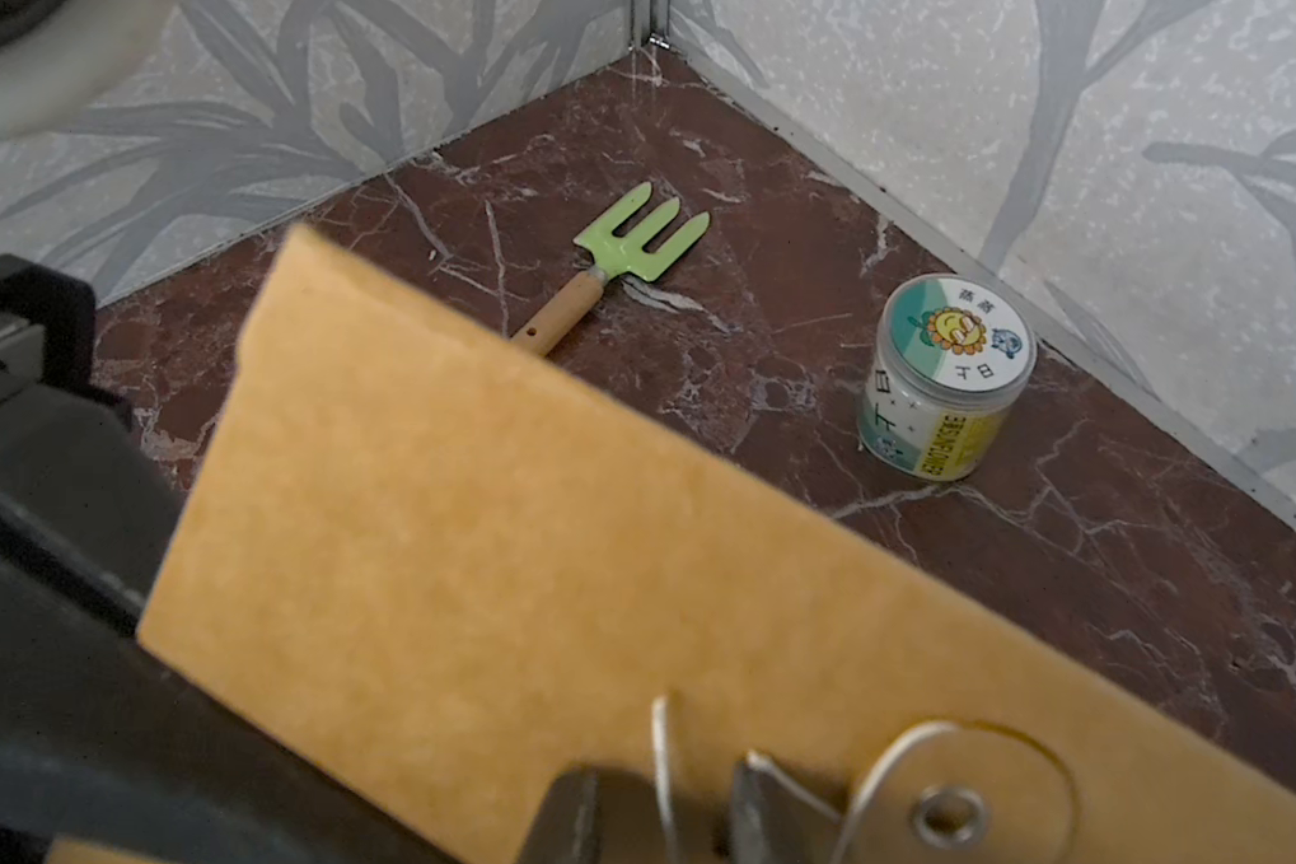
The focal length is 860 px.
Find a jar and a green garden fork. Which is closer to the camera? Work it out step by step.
Jar: pixel (958, 353), depth ≈ 46.8 cm
Green garden fork: pixel (620, 252), depth ≈ 61.6 cm
Compare the depths: 46.8 < 61.6
Closer to the camera: jar
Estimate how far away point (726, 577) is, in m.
0.08
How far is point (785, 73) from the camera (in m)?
0.74
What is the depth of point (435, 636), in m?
0.09
